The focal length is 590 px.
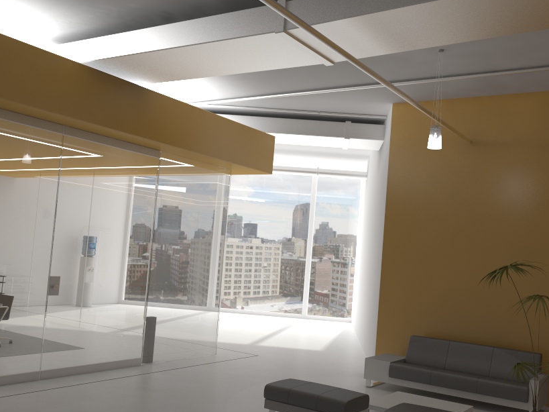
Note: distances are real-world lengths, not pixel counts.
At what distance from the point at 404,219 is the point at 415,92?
2024 mm

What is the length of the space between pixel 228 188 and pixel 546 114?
5319 mm

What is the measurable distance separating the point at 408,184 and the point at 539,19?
458 cm

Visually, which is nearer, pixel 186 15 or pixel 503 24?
pixel 503 24

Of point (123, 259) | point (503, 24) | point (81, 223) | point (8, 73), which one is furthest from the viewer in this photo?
point (123, 259)

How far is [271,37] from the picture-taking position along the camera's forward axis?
20.1 feet

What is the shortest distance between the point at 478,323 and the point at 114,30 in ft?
21.4

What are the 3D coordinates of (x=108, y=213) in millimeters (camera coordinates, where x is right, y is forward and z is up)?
(-2345, 8502, -102)

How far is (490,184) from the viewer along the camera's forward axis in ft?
29.1

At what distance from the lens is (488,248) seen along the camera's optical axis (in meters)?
8.78

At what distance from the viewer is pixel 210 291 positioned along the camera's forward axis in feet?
33.8

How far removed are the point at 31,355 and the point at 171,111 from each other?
12.5 feet

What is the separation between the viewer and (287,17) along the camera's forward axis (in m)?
4.95

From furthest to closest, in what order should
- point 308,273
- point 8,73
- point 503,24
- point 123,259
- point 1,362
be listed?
point 308,273 > point 123,259 > point 1,362 > point 8,73 > point 503,24

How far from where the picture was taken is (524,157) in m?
8.64

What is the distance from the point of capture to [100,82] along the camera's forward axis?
7.75 meters

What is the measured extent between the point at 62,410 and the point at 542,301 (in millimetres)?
5056

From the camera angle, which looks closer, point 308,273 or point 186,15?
point 186,15

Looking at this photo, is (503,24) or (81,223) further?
(81,223)

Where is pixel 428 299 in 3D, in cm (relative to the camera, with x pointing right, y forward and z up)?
(241, 922, -147)

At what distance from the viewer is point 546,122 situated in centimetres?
852

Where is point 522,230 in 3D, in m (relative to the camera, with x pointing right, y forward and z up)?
(3.62, 8.53, -0.36)

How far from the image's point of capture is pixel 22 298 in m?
7.44
